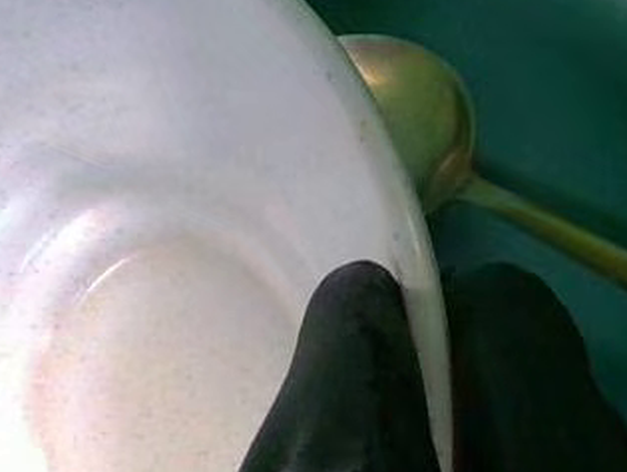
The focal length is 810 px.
shallower of the point at x=620, y=465 and the point at x=612, y=8	The point at x=620, y=465.
distance camera to the point at x=48, y=226	6.4 in.
the point at x=148, y=329 depth (from camera)	6.0 in.
distance from the point at x=620, y=465 to the point at x=48, y=226	5.1 in.
